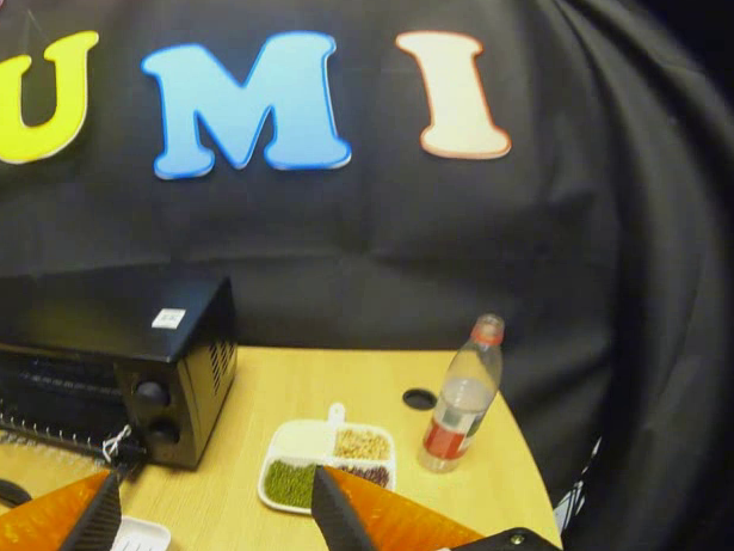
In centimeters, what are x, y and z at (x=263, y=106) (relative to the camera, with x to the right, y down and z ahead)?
(-14.6, -32.5, 57.6)

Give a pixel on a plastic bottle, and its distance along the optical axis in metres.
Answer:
(457,397), 0.376 metres

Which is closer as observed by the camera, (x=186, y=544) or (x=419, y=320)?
(x=186, y=544)

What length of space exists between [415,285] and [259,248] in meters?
0.277

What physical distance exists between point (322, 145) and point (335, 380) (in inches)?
16.96

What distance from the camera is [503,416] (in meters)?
0.522

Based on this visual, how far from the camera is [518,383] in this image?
70.8 cm

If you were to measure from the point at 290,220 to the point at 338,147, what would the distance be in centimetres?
16.3

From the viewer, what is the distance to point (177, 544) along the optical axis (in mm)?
257

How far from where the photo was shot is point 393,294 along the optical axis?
665 mm

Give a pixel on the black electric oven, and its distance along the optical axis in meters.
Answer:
(113, 368), 0.294 meters

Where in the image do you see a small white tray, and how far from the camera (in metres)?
[141,544], 0.232 metres

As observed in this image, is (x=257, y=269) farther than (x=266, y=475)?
Yes

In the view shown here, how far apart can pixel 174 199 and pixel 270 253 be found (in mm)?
198

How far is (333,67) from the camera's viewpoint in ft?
1.917

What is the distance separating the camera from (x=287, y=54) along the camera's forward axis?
0.563 metres

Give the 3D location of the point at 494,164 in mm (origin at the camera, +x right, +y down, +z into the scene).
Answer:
(250, -225, 654)

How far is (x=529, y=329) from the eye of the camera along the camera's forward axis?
0.711 metres

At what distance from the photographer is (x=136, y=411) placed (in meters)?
0.309

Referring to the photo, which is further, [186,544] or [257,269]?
[257,269]
